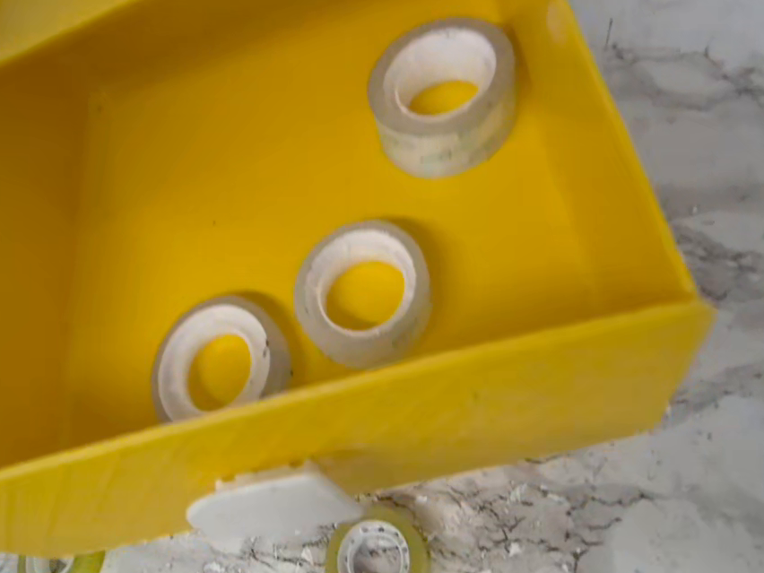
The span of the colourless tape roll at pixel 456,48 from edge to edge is 4.3 centimetres.
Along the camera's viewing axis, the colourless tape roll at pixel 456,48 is 19.3 centimetres out.
